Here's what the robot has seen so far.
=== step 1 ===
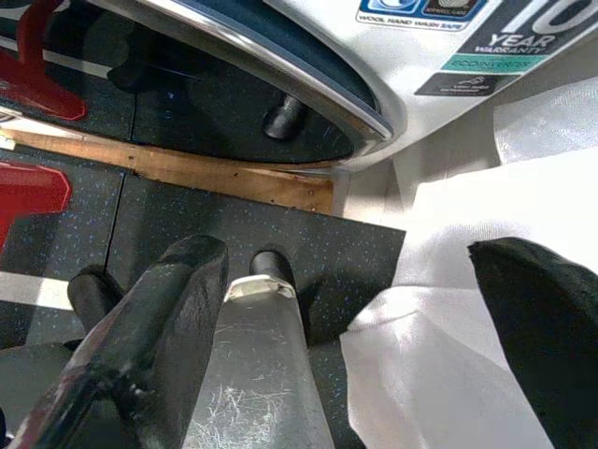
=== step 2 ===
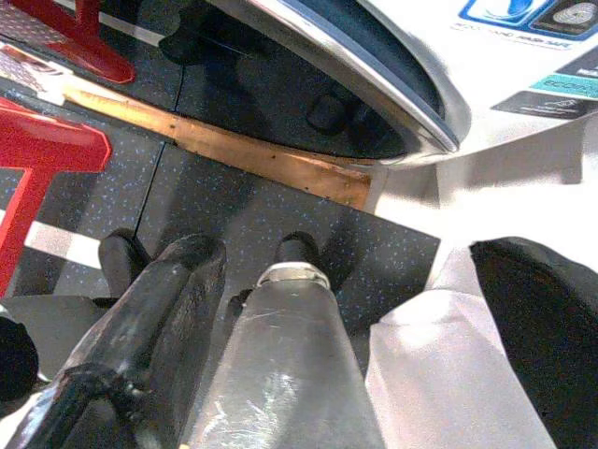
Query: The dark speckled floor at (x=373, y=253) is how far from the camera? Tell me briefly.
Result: Maybe 0.629 metres.
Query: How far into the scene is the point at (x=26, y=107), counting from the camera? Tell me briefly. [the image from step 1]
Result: Approximately 0.409 metres.
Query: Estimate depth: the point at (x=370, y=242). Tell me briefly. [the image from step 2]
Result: 0.627 metres from the camera.
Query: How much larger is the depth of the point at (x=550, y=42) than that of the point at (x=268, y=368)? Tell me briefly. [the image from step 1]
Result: 0.030 metres, approximately.
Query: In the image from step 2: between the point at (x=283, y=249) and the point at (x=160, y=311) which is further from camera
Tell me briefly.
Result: the point at (x=283, y=249)
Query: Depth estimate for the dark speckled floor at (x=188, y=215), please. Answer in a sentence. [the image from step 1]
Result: It's roughly 0.619 metres from the lens.
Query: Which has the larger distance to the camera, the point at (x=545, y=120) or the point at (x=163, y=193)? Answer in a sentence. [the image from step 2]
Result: I think the point at (x=163, y=193).
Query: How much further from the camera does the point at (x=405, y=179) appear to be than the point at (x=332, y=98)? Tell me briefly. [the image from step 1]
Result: About 0.556 metres further away.
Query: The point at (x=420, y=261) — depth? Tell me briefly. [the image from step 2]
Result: About 0.632 metres from the camera.
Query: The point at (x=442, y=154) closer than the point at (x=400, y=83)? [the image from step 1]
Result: No.
